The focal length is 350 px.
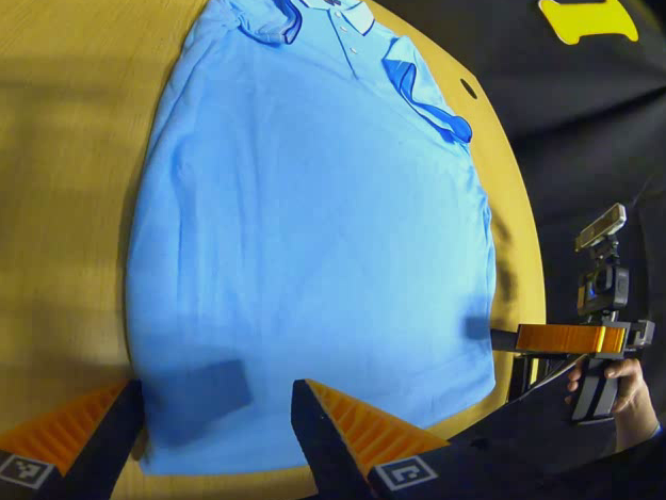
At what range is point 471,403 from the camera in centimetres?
30.0

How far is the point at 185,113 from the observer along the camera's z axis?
0.546 ft

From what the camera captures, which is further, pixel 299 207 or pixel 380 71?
pixel 380 71

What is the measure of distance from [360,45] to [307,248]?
0.32m

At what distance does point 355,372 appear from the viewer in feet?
0.68

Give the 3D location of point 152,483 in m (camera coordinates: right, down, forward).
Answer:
(-0.076, 0.139, 0.117)

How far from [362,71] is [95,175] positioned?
29.7 cm

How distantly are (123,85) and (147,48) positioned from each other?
0.160 feet

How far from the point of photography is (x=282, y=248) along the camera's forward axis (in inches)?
7.53

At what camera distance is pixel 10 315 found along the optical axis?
93mm

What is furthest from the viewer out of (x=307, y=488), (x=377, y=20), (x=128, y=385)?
(x=377, y=20)

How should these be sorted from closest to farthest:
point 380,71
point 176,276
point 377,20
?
point 176,276 < point 380,71 < point 377,20

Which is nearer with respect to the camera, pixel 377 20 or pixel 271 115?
pixel 271 115

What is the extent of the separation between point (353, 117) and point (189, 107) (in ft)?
0.49

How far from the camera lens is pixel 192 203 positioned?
0.520 feet

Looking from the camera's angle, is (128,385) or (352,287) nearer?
(128,385)

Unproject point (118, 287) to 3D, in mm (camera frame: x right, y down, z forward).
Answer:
(-95, 20, 131)

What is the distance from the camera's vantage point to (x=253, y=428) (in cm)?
15.6

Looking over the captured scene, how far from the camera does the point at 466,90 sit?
604 mm

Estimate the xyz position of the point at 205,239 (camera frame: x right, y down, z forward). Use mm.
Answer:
(-63, -6, 160)

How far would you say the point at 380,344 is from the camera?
228 mm

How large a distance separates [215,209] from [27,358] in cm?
12.7

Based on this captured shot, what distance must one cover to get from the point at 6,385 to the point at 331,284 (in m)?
0.19
